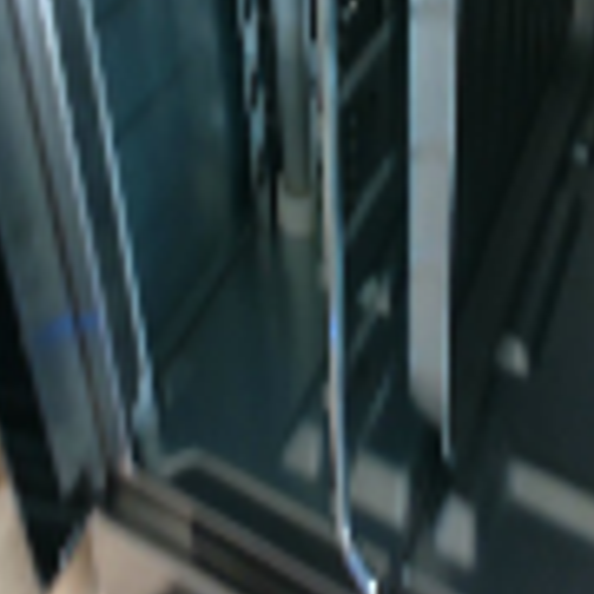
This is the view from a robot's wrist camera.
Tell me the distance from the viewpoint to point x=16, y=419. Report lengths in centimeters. 21.8 cm.
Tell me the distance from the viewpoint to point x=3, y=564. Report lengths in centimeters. 25.2 cm.
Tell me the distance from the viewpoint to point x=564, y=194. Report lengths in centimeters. 29.2 cm.
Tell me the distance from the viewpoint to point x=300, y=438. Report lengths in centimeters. 24.0 cm.
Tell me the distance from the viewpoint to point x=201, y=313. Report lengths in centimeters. 26.8 cm.
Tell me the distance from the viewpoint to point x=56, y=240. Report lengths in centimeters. 20.4 cm.
